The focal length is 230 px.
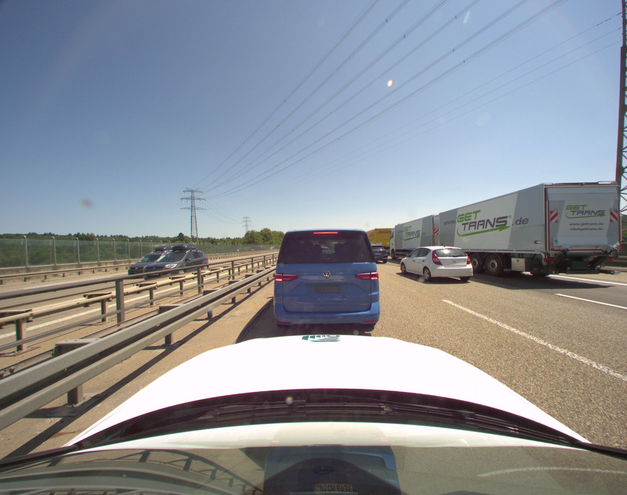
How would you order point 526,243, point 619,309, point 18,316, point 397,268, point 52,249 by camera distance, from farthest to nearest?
point 52,249, point 397,268, point 526,243, point 619,309, point 18,316

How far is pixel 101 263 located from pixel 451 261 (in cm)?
3288

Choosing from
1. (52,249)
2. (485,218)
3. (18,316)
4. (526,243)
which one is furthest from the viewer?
(52,249)

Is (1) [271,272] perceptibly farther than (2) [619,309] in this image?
Yes

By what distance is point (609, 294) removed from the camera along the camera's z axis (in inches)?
263

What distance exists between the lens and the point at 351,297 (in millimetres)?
3816

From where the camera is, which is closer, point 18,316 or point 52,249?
point 18,316

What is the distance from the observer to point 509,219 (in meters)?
9.88

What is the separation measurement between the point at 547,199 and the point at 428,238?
892 cm

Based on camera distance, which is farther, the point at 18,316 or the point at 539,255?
the point at 539,255

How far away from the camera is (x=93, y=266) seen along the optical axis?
24367mm

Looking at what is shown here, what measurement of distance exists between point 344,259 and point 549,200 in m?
9.02

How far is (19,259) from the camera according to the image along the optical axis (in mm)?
18500

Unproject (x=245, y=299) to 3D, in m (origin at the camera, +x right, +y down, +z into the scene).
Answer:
(-2.04, 1.48, 6.64)

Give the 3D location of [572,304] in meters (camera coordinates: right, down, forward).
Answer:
(6.31, 1.42, 5.81)

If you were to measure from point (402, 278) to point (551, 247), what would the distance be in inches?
206

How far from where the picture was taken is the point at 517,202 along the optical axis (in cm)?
949

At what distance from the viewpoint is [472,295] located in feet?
22.8

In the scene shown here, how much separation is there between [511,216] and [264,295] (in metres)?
10.4

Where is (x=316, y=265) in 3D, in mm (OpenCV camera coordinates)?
(-30, 308, 3883)

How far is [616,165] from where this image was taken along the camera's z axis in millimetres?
29687

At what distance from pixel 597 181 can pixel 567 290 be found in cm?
427

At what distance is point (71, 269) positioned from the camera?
21.1m
